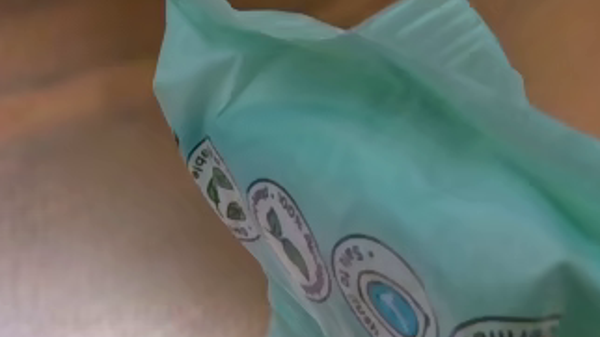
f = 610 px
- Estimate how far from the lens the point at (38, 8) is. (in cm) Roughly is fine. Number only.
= 22
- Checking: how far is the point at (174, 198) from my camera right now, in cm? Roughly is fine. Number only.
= 24
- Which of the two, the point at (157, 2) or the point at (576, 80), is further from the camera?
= point at (576, 80)
